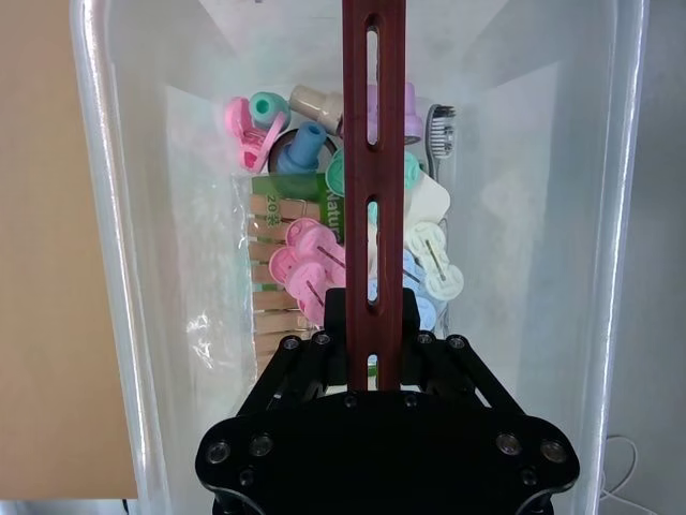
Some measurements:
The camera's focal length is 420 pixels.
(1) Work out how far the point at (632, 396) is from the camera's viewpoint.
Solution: 1026 mm
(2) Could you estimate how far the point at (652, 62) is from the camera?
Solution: 834 mm
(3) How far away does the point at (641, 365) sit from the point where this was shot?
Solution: 1003 mm
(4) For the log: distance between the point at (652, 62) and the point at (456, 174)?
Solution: 806 mm
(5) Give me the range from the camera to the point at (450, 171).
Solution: 326 mm
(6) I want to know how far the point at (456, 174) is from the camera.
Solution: 326 mm
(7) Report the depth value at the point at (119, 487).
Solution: 463 mm
